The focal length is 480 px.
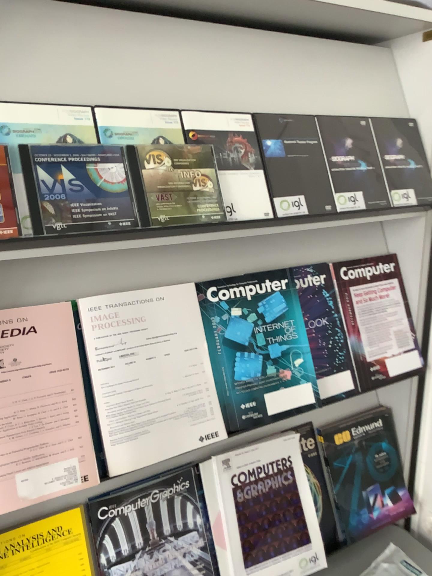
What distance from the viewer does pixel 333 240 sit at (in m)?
1.04

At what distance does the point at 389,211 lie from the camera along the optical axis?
92cm

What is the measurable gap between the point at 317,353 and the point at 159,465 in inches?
14.8

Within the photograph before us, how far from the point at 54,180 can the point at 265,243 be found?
461mm

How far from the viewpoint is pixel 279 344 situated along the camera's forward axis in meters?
0.90

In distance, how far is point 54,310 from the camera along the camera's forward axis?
2.40ft

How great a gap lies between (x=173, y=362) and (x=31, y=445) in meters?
0.25

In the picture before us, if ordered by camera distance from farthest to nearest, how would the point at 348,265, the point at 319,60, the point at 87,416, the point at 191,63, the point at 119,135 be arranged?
the point at 348,265 → the point at 319,60 → the point at 191,63 → the point at 87,416 → the point at 119,135

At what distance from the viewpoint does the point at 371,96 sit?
991 millimetres

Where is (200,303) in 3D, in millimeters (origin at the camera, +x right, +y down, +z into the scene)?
(-27, 40, 866)

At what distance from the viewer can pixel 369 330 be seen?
1.03 metres

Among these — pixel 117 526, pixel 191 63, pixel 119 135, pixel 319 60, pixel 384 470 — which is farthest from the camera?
pixel 384 470

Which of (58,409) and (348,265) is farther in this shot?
(348,265)

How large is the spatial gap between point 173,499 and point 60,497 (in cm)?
20

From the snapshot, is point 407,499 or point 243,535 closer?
point 243,535

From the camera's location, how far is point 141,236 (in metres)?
0.69

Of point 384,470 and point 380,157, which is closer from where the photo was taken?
point 380,157

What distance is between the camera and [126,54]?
0.74 meters

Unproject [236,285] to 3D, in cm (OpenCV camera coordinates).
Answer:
(4, 1, 89)

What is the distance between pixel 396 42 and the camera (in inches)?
39.8

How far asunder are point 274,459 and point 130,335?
46cm

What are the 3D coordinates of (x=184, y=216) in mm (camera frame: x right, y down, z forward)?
(-45, -98, 710)

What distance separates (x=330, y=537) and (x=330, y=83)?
995mm
